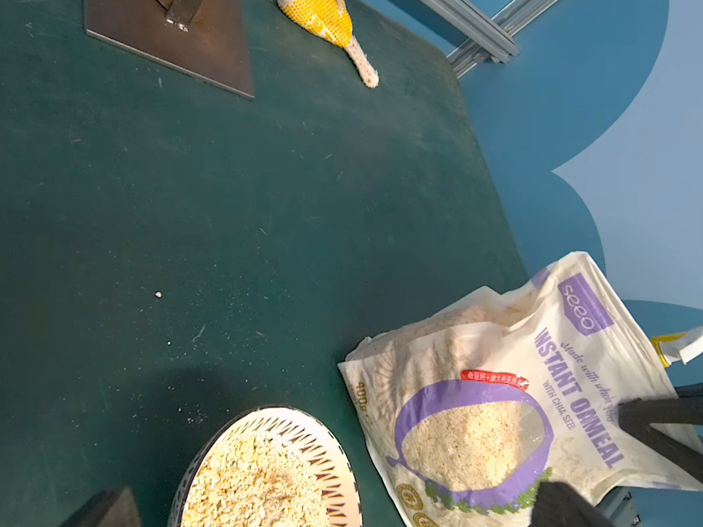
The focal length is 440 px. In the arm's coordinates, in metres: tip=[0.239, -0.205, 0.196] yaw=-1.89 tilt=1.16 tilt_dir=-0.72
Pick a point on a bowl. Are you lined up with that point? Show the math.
Bowl: pixel (288, 426)
Spot straight below the gripper: (78, 512)
Error right in the picture: about 0.089 m
Error up in the picture: about 0.040 m
Picture right, in the arm's axes = (cos(yaw), sin(yaw)) = (cos(-1.89), sin(-1.89)) = (-0.314, -0.949)
Picture up, in the arm's axes = (-sin(yaw), cos(yaw)) = (0.949, -0.314)
Move = error right * picture right + error up * picture up = 0.089 * (-0.314, -0.949) + 0.040 * (0.949, -0.314) = (0.010, -0.097) m
Target = tip + move = (0.239, -0.205) + (0.010, -0.097) = (0.249, -0.302) m
Length of the move = sqrt(0.010^2 + (-0.097)^2) = 0.098 m
Lined up (within 0.02 m)? 0.098 >= 0.02, so no
